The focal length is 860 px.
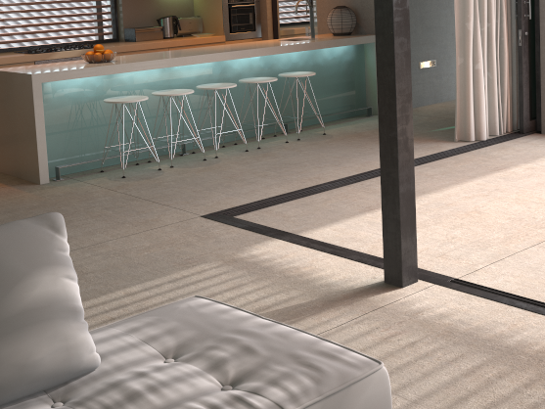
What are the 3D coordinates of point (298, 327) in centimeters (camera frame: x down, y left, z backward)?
(54, -12, -400)

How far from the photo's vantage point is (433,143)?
7.91m

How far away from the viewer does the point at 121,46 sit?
9.66 meters

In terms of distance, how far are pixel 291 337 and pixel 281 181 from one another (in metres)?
3.93

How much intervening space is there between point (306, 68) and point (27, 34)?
3.25 m

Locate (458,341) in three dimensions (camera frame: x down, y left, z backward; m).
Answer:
(0.57, -0.79, -3.76)

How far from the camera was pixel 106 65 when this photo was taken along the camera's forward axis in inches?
290

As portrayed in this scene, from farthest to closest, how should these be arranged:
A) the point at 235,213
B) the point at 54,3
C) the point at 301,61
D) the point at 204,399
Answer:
1. the point at 54,3
2. the point at 301,61
3. the point at 235,213
4. the point at 204,399

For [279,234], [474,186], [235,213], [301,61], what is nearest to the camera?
[279,234]

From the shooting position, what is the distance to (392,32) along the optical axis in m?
4.08

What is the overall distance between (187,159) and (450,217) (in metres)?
2.94

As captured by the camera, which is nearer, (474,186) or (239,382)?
(239,382)

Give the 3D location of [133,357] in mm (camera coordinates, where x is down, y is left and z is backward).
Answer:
(475, 437, -2850)

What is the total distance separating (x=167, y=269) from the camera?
4.88 metres

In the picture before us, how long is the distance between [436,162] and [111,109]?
2855mm

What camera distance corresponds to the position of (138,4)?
10.4 meters

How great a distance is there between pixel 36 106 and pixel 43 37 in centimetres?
320

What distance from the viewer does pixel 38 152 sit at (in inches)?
277

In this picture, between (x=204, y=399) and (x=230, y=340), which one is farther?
(x=230, y=340)

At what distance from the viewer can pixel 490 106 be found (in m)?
8.01

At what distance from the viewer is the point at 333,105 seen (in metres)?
9.37

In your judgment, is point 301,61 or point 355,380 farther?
point 301,61

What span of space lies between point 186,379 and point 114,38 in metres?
8.36
